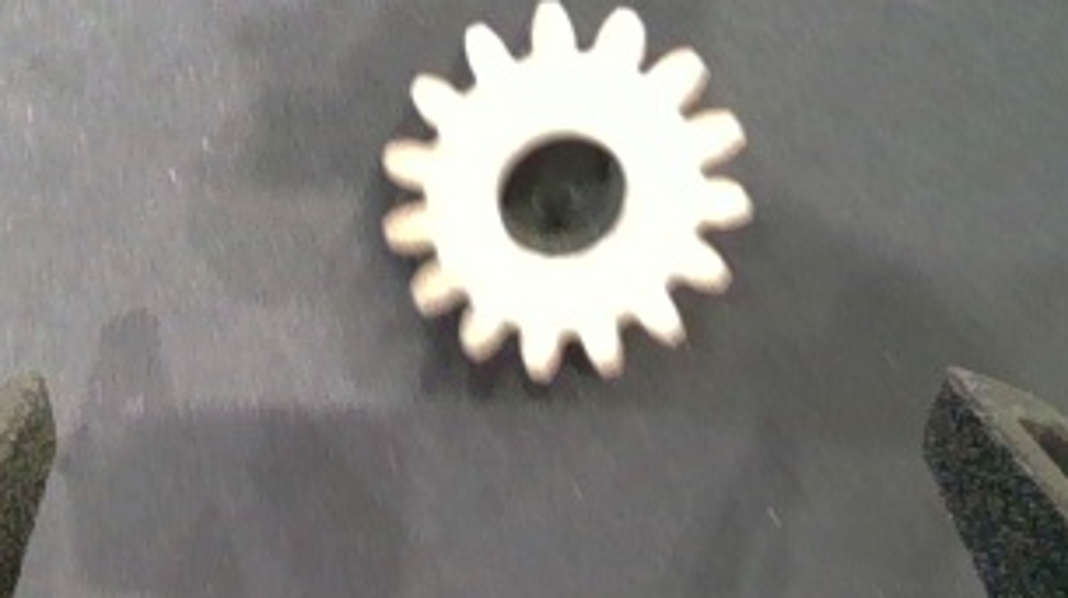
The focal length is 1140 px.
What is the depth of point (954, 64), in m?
0.14
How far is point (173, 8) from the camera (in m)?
0.15
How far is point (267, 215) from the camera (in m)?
0.16
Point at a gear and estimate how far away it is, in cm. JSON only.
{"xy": [562, 215], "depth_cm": 15.1}
